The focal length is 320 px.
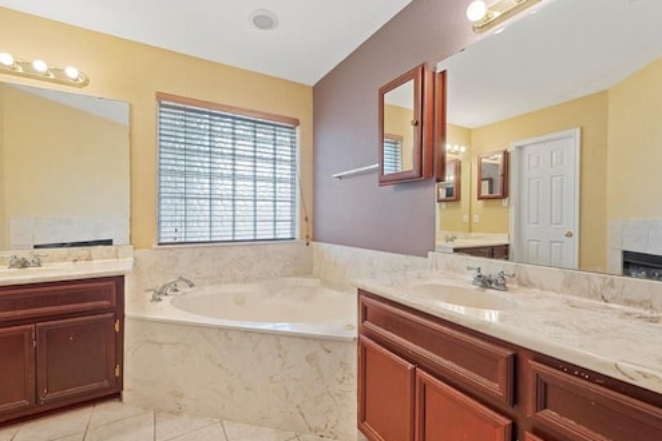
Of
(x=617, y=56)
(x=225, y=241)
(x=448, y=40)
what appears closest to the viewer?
(x=617, y=56)

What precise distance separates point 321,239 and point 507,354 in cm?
221

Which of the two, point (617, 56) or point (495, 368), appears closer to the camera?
point (495, 368)

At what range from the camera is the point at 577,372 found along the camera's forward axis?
31.8 inches

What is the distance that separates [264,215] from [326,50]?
5.12 feet

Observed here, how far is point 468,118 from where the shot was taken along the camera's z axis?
1.68m

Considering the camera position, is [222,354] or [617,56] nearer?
[617,56]

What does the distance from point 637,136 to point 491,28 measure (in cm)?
82

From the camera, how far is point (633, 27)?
1113 millimetres

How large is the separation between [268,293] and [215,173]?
1.17m

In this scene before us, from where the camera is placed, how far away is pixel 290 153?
3.17 metres

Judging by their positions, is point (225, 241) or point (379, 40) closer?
point (379, 40)

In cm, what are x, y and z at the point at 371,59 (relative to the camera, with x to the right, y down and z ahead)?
(30, -122, 236)

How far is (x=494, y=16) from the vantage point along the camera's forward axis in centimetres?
149

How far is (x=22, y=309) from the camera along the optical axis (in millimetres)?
1692

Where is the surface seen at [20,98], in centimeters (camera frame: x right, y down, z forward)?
(-208, -82, 206)

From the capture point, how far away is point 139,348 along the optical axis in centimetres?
193

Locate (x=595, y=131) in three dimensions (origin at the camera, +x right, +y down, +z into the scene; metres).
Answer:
(1.01, -0.34, 1.22)

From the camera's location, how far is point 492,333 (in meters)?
0.96

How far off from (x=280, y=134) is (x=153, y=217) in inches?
53.9

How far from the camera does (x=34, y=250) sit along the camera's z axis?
82.2 inches

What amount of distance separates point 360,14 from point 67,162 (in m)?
2.29

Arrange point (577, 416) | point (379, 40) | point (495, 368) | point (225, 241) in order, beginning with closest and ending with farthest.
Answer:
point (577, 416) < point (495, 368) < point (379, 40) < point (225, 241)
